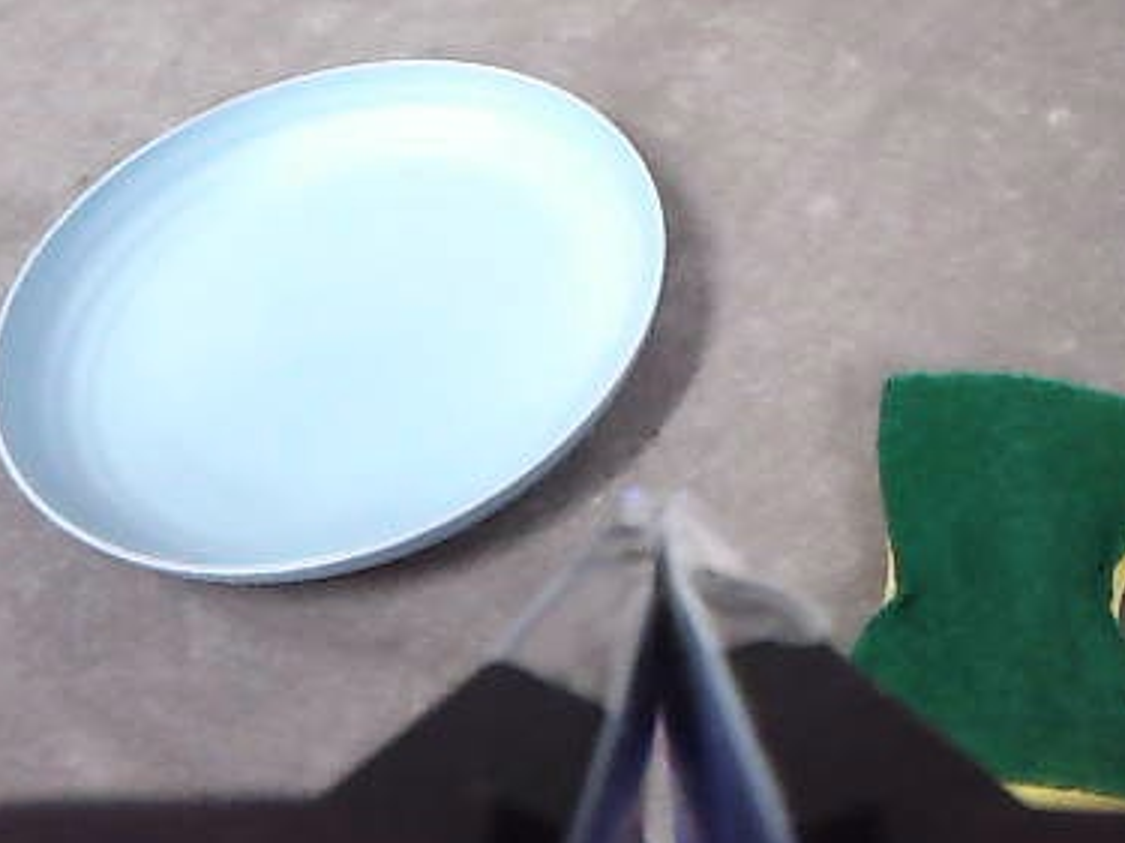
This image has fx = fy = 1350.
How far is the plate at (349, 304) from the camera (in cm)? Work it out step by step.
True size ≈ 19.8 cm
Opposite edges: (14, 479), (644, 164)
Size in the image = √((644 - 14)² + (479 - 164)²) = 704 px
Distance = focal length × true size / size in the image = 1350 × 19.8 / 704 = 38.0 cm
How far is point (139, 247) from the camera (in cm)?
43.8
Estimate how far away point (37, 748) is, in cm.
33.7
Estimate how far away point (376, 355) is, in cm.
40.4
